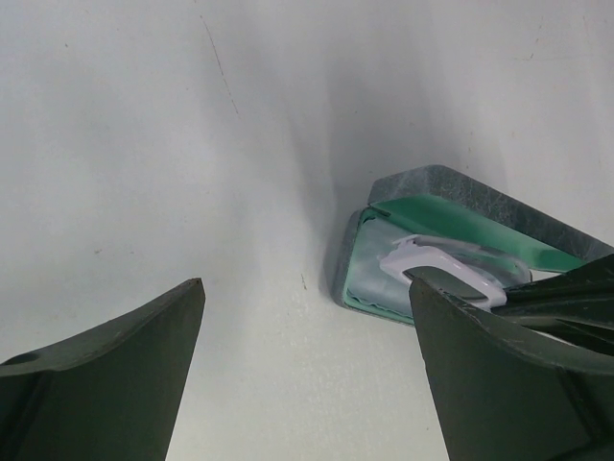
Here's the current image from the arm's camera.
What's the distance from my viewpoint to pixel (213,219)?
218 mm

Camera distance of pixel (140,147)?
206 mm

Pixel (90,278) is how far from the camera?
190 mm

I want to know how far pixel (369,428) is from the camera.
245 mm

For this image, determine the depth of pixel (321,121).
252 mm

Along the viewing direction, how far away is pixel (269,387)?
222 mm

